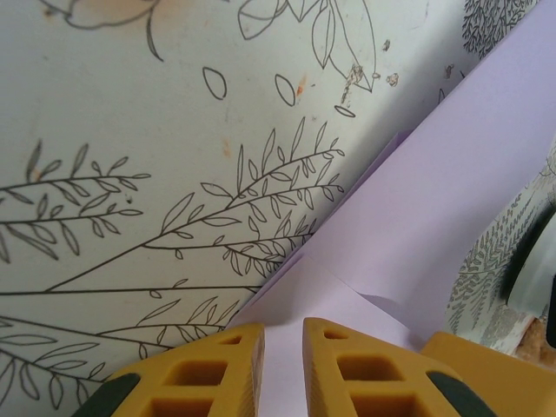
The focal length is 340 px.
Operator: Quick one: depth of the spot at (x=201, y=198)?
1) 12 cm
2) 4 cm
3) 7 cm
Robot: 3) 7 cm
Operator: Does the spot at (x=440, y=148) or the spot at (x=116, y=312) sit farther from the camera?
1) the spot at (x=116, y=312)
2) the spot at (x=440, y=148)
Robot: 2) the spot at (x=440, y=148)
Operator: distance the spot at (x=408, y=241) and the spot at (x=261, y=241)
1) 6 cm
2) 14 cm
Robot: 1) 6 cm
Operator: What's the distance to the spot at (x=408, y=241) from the camera position?
1) 6 cm
2) 12 cm
Robot: 2) 12 cm
Operator: Are the camera and the spot at (x=261, y=241) separated by more than 4 cm?
1) No
2) Yes
Robot: 2) Yes
Operator: So which is further, the spot at (x=480, y=233) or the spot at (x=293, y=118)?
1) the spot at (x=480, y=233)
2) the spot at (x=293, y=118)
Robot: 1) the spot at (x=480, y=233)
